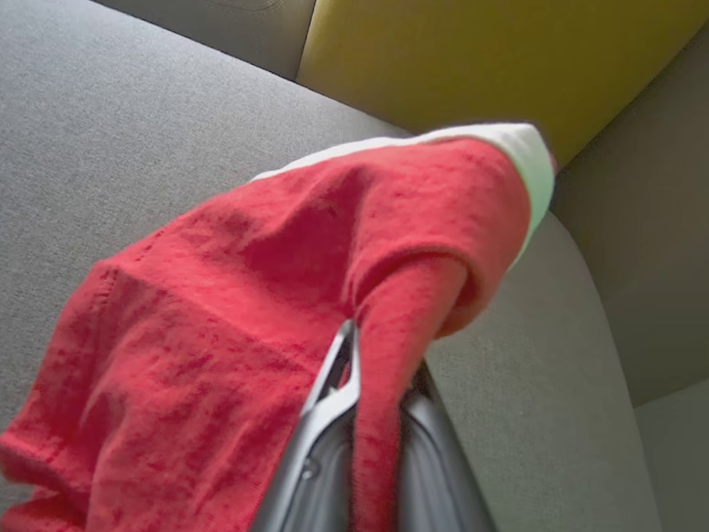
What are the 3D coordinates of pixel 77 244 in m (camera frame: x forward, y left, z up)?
(0.234, 0.141, 0.011)

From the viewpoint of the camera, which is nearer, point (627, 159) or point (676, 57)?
point (676, 57)

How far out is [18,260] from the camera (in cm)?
21.5

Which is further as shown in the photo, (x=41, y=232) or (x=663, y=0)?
(x=663, y=0)

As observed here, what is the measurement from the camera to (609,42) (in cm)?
37.1

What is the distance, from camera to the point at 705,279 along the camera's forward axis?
0.376 meters

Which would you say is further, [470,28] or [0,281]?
[470,28]

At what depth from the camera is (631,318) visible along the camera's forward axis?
17.07 inches

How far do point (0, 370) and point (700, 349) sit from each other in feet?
1.627

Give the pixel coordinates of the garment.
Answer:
(221, 338)

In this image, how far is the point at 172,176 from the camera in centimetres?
29.3

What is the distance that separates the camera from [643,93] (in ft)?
1.316

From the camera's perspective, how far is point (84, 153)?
27.7 centimetres

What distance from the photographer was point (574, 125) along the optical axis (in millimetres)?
421

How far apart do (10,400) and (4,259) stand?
7.2 centimetres

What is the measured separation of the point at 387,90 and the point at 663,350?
0.359 metres

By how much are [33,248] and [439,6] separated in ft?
1.139

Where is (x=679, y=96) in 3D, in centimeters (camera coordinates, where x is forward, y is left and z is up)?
(39.2, -28.5, 14.9)
